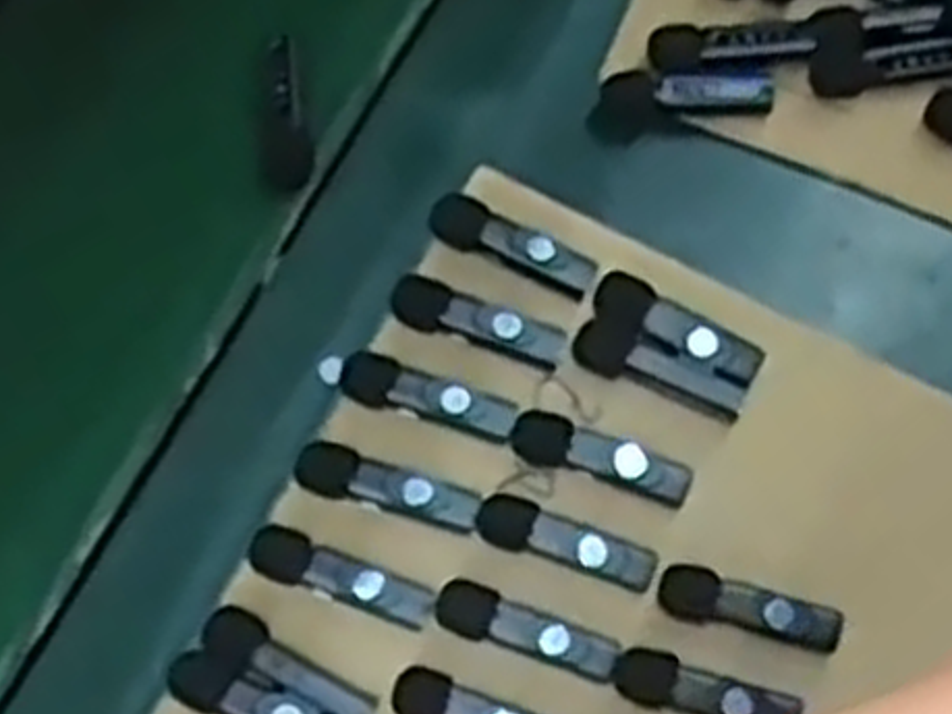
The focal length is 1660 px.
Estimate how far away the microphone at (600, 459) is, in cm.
59.2
